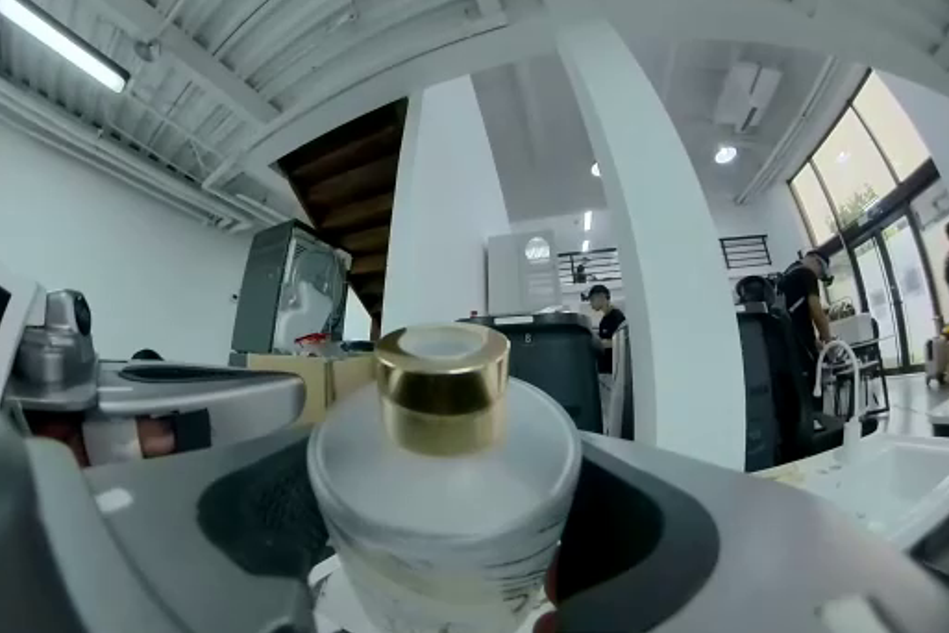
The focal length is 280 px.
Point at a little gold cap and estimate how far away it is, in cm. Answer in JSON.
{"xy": [441, 380], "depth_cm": 5.4}
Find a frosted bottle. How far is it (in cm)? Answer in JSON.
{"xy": [441, 526], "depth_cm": 4.7}
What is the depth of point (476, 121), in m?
2.474
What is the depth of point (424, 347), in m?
0.064
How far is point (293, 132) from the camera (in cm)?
165.4
